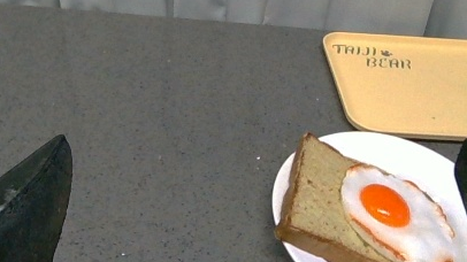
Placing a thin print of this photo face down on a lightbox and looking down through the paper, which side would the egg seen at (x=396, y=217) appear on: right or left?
left
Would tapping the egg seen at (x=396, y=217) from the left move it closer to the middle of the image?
no
